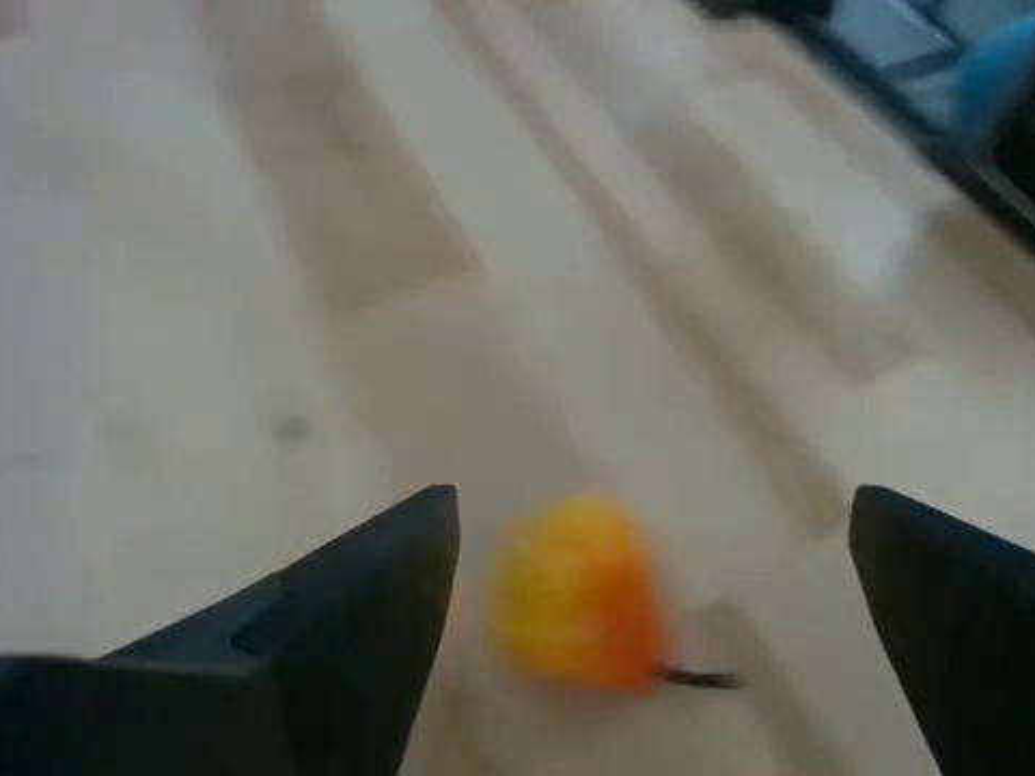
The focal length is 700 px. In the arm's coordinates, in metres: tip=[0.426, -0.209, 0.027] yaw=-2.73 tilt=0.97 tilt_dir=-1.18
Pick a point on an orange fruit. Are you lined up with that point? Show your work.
Orange fruit: at (572, 593)
Where the gripper would land if lowered vertically: (651, 592)
Gap right in the image ≈ -0.015 m
Gap up in the image ≈ -0.010 m
Image right, in the arm's axes = (cos(yaw), sin(yaw)) = (cos(-2.73), sin(-2.73)) = (-0.916, -0.400)
Image up, in the arm's axes = (-sin(yaw), cos(yaw)) = (0.400, -0.916)
Move = gap right * image right + gap up * image up = -0.015 * (-0.916, -0.400) + (-0.010) * (0.400, -0.916) = (0.010, 0.015) m
New position = tip + move = (0.426, -0.209) + (0.010, 0.015) = (0.436, -0.194) m
Distance to move = sqrt(0.010^2 + 0.015^2) = 0.018 m
Lined up (within 0.02 m)? 0.018 < 0.02, so yes
